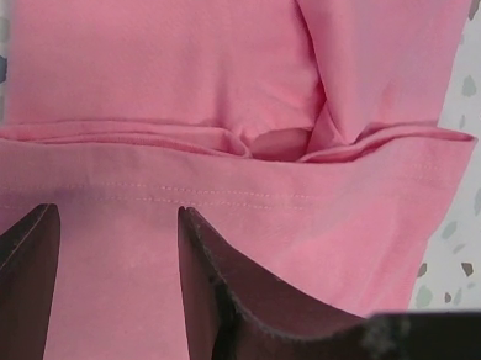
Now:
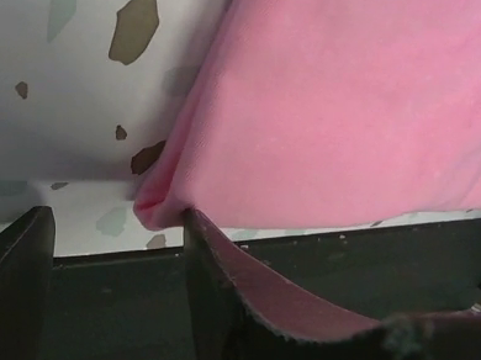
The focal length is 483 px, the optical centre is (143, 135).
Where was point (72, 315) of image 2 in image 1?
out of view
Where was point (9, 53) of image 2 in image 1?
out of view
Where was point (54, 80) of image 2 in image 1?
out of view
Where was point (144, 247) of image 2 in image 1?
out of view
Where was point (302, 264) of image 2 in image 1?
out of view
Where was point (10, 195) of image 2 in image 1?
out of view
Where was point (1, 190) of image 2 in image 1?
out of view
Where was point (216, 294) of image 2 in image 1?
on the gripper
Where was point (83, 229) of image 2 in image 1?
out of view
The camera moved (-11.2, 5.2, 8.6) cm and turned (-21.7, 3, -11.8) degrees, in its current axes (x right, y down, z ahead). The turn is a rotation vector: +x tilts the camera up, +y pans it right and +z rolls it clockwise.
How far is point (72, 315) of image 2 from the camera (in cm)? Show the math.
In image 1: out of view, so can't triangulate
Estimated depth ~ 18.9 cm
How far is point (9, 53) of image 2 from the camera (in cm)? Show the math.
In image 1: out of view, so can't triangulate
Estimated depth ~ 11.3 cm
